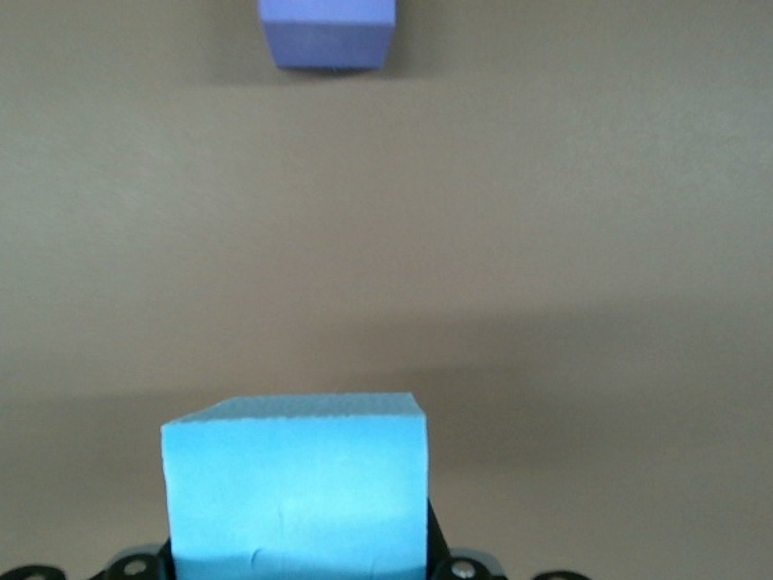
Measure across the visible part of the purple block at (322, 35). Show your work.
Actual size ≈ 6.0 cm
Edges: (265, 35), (393, 35)
Size in the image = 393 - 265 = 128 px
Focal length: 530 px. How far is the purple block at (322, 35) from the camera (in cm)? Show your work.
Depth = focal length * actual size / size in the image = 530 * 6.0 / 128 = 24.8 cm
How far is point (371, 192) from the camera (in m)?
0.300
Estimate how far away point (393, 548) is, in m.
0.111
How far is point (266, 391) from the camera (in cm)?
31.4
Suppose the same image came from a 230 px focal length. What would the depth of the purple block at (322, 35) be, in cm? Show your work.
Depth = focal length * actual size / size in the image = 230 * 6.0 / 128 = 10.8 cm
